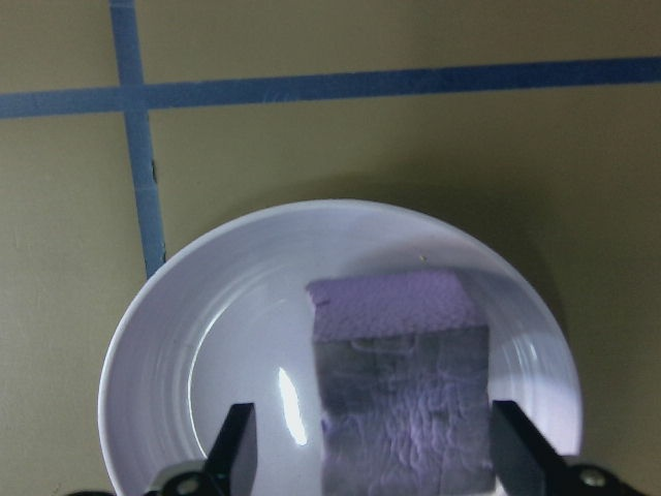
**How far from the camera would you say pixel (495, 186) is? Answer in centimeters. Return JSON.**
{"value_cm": 19.9}

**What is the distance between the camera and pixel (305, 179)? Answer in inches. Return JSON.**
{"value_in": 7.9}

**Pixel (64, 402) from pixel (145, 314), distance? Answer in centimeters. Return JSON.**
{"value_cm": 7.9}

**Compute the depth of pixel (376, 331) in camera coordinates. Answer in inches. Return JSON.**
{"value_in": 5.7}

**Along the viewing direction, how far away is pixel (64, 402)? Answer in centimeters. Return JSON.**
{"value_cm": 22.6}

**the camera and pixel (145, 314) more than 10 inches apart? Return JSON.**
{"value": false}

